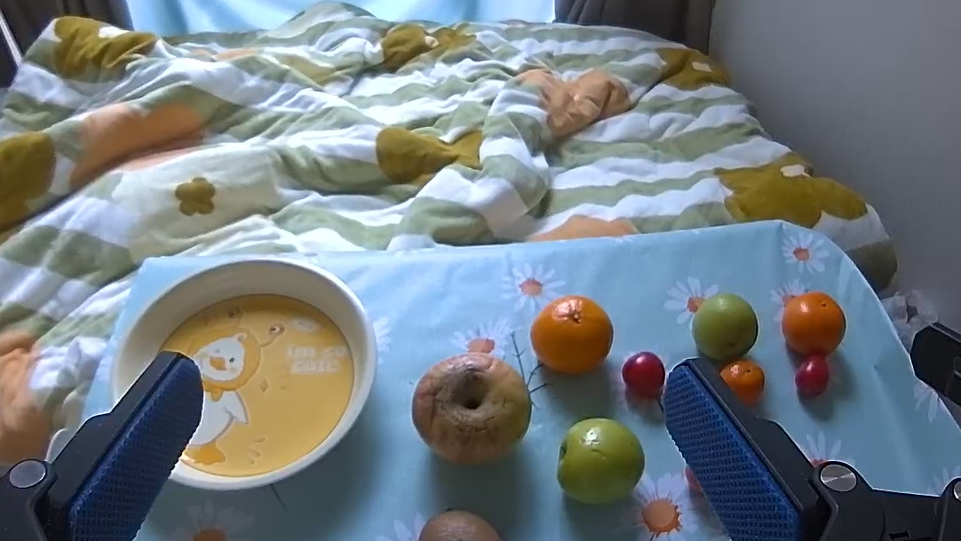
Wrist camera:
<question>Could a parallel gripper set to 90 millimetres close around the orange at <570, 338>? Return a boolean.</question>
<answer>true</answer>
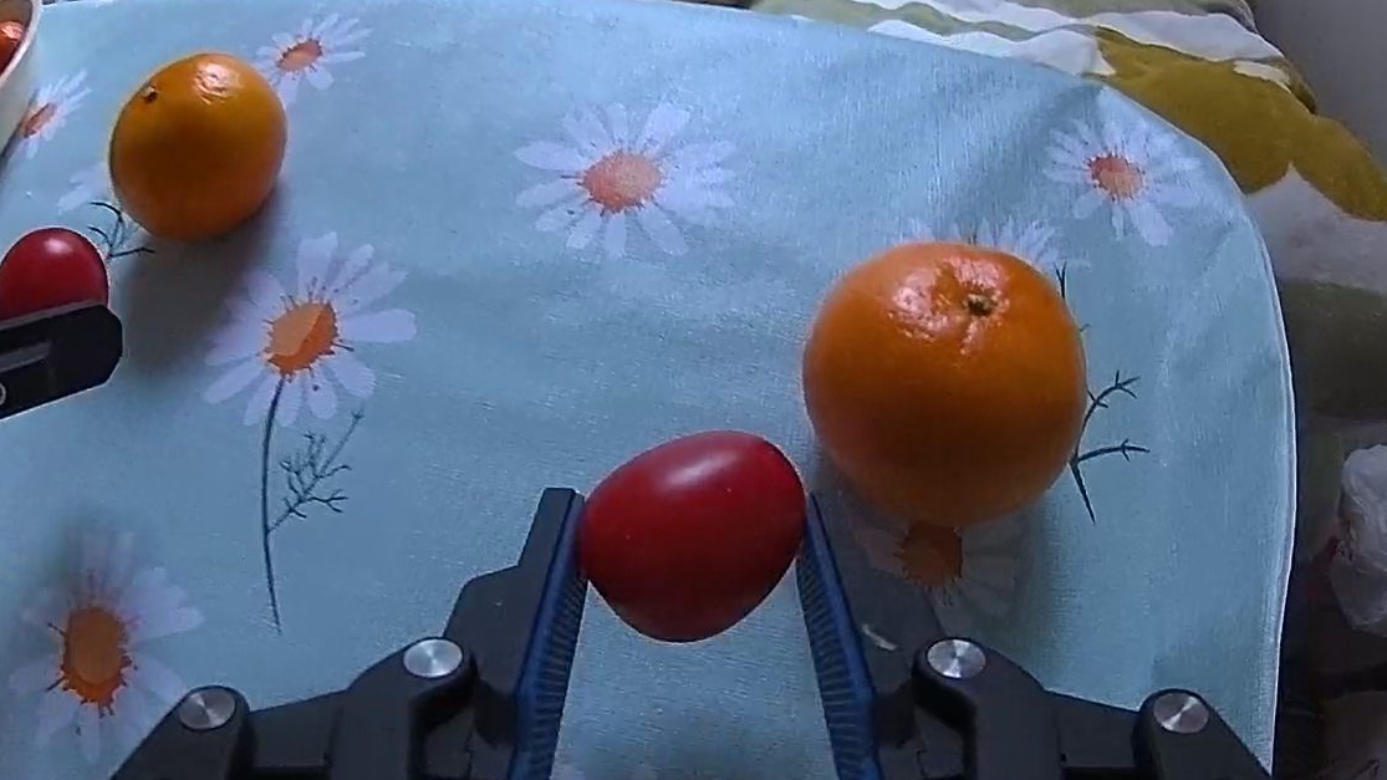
<question>Could a parallel gripper set to 15 millimetres close around the oval red tomato at <687, 536>? Return a boolean.</question>
<answer>false</answer>
